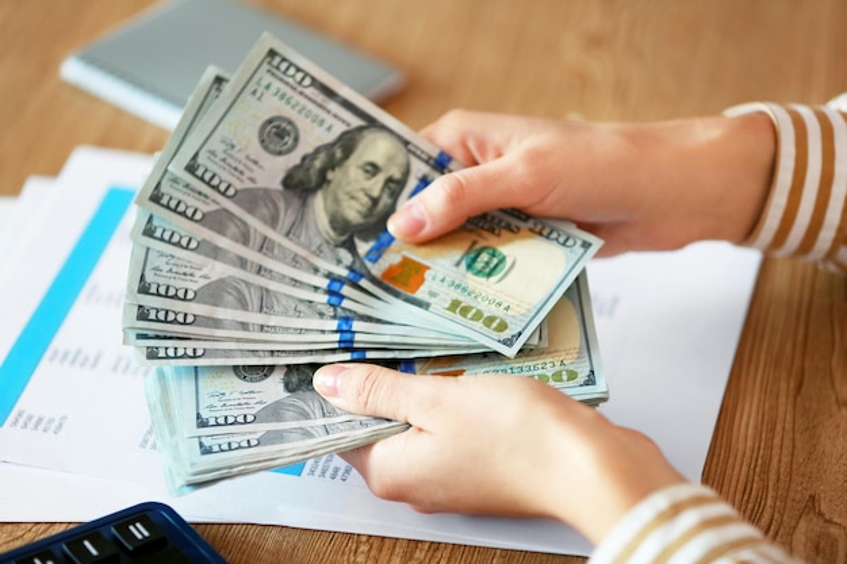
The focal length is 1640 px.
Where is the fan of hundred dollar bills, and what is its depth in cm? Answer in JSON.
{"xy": [326, 275], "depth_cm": 63.9}
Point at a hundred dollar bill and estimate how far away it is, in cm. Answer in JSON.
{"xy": [349, 198], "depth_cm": 66.2}
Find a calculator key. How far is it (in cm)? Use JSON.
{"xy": [140, 534], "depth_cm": 54.4}
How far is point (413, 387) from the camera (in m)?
0.57
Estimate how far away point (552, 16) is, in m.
0.86
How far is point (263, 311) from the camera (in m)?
0.62
